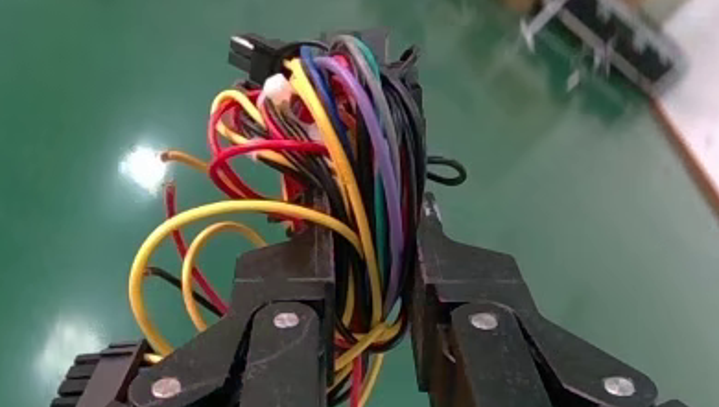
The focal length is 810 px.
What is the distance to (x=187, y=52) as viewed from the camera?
3.020 m

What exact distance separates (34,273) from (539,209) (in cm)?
311.3

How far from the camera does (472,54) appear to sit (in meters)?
5.695

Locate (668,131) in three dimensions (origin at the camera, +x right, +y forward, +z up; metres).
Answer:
(2.726, 7.295, 0.637)

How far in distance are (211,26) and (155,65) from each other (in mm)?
594

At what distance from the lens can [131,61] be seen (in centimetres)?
271.4

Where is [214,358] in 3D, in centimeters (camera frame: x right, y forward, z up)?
(-1.9, 10.6, -2.1)

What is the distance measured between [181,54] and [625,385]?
9.883ft

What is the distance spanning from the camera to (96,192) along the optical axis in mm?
2128

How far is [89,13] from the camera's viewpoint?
273.6 cm

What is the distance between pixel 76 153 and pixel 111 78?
0.464m

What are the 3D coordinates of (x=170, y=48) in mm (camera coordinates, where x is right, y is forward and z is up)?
(-703, 2944, 572)

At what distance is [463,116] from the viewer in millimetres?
4648

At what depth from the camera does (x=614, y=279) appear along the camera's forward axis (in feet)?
14.272

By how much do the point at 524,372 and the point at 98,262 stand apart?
198.4cm

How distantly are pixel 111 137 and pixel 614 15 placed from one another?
6054mm

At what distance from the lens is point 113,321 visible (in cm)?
186.7

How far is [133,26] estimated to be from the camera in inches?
113.04
